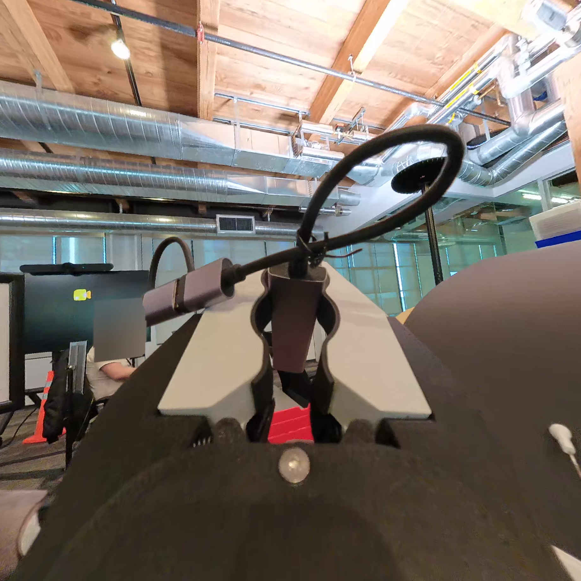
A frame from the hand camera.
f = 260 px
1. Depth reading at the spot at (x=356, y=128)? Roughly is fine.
It's 3.3 m away.
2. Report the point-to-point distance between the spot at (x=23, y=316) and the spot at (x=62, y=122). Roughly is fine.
My estimate is 2.5 m.
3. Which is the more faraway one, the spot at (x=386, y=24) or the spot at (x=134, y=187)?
The spot at (x=134, y=187) sits farther back.
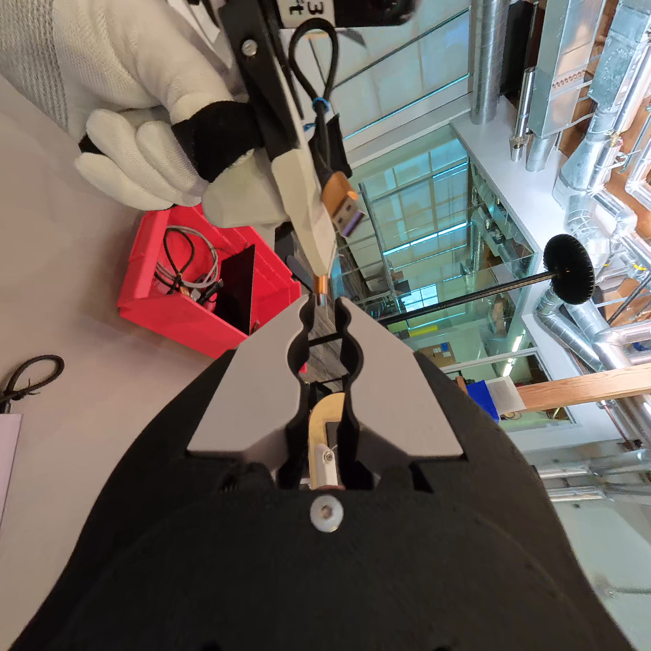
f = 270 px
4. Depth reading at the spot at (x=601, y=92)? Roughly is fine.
It's 2.1 m away.
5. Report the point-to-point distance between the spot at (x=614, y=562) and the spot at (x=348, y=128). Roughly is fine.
My estimate is 6.6 m.
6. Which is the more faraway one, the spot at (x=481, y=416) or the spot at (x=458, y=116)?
The spot at (x=458, y=116) sits farther back.
